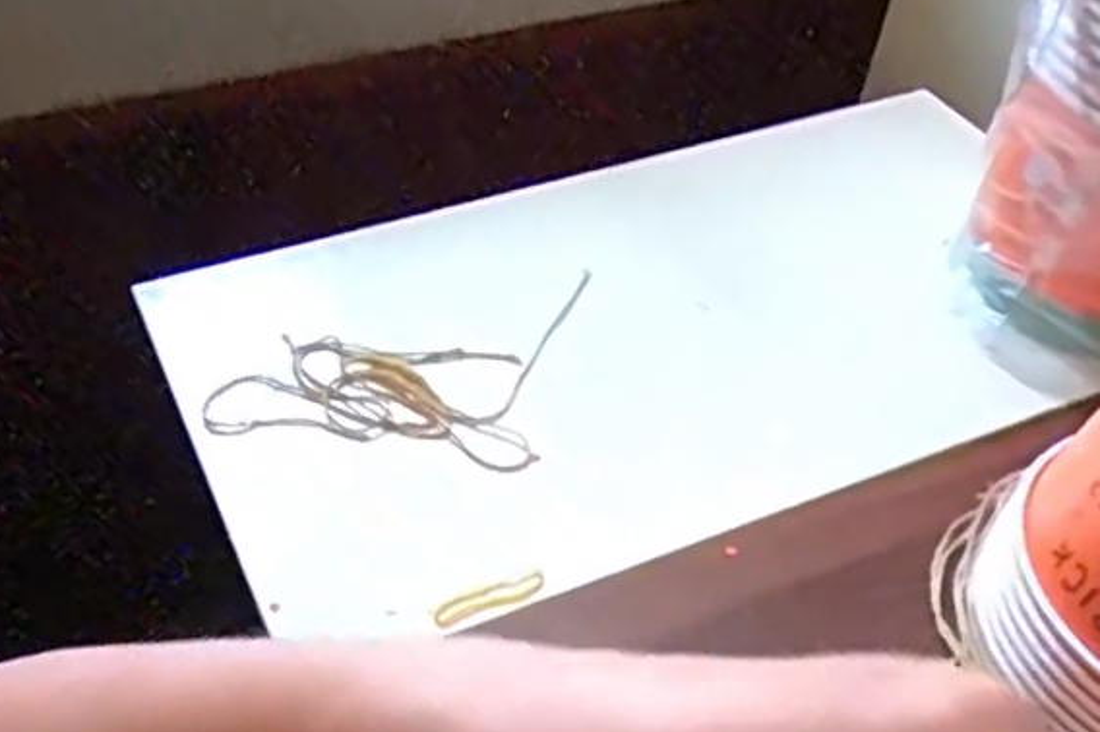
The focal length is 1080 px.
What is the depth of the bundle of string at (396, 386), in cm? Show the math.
Opposite edges: (205, 399), (568, 320)
Real size ≈ 19.9 cm
Apparent size = √((568 - 205)² + (399 - 320)²) = 371 px
Distance = focal length · real size / apparent size = 1080 · 19.9 / 371 = 57.9 cm
